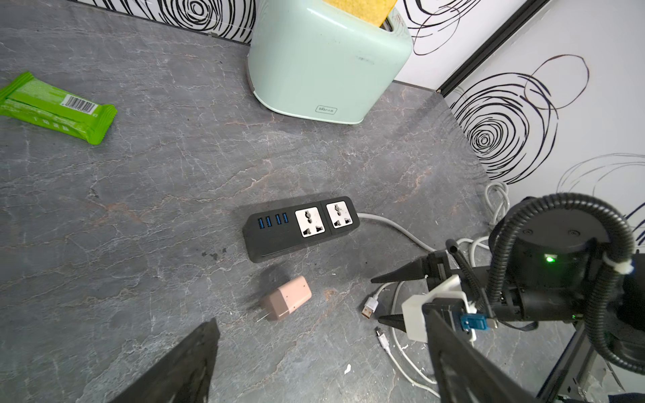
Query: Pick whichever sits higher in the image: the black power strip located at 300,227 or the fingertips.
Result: the black power strip located at 300,227
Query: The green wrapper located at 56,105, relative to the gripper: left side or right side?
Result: left
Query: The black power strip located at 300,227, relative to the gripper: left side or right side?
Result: left
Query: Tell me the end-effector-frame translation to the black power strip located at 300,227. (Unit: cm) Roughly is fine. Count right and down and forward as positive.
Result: (-3, 7, 18)
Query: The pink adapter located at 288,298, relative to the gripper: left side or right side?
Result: left
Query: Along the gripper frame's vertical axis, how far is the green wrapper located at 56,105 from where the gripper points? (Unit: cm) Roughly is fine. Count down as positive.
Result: -7
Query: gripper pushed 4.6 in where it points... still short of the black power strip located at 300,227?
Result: yes
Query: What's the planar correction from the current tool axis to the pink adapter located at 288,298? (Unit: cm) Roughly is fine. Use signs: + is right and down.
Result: (-3, 10)
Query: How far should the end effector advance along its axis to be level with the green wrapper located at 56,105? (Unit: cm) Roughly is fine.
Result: 18
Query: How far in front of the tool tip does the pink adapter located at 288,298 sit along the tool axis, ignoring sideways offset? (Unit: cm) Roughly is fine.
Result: 10
